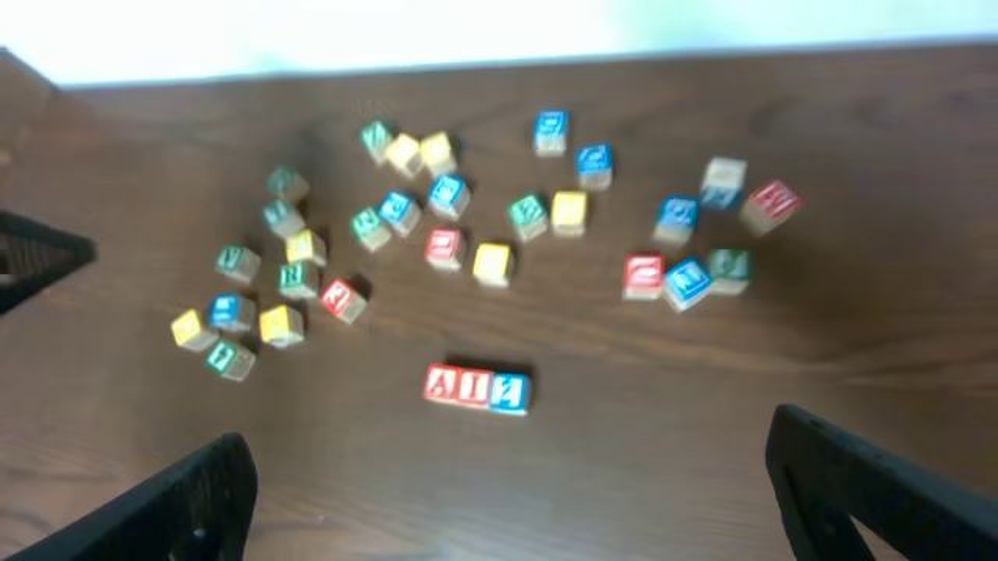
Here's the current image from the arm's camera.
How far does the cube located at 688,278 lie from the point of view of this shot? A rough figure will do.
43 cm
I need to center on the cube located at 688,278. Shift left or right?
Right
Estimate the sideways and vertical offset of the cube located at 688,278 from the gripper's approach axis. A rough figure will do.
16 cm to the right; 11 cm down
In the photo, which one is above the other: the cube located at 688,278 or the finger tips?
The cube located at 688,278
